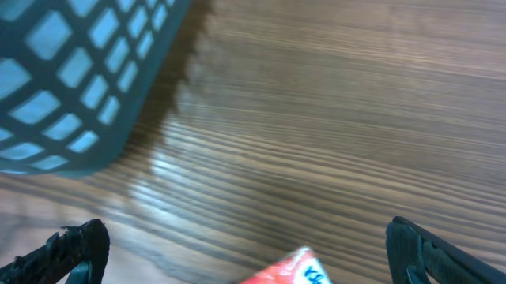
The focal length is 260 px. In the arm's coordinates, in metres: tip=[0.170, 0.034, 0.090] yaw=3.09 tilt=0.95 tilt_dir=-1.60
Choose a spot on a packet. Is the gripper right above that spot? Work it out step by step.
Packet: pixel (297, 269)
Spot straight below the gripper: (255, 255)
Gap right in the image ≈ 0.027 m
Gap up in the image ≈ -0.010 m
Image right, in the arm's axes = (cos(yaw), sin(yaw)) = (cos(3.09), sin(3.09)) = (-0.999, 0.052)
Image up, in the arm's axes = (-sin(yaw), cos(yaw)) = (-0.052, -0.999)
Move = gap right × image right + gap up × image up = 0.027 × (-0.999, 0.052) + (-0.010) × (-0.052, -0.999) = (-0.026, 0.011) m
New position = tip + move = (0.170, 0.034) + (-0.026, 0.011) = (0.144, 0.045) m
Distance to move = √((-0.026)² + 0.011²) = 0.028 m
Lined up (within 0.02 m)? 0.028 ≥ 0.02, so no
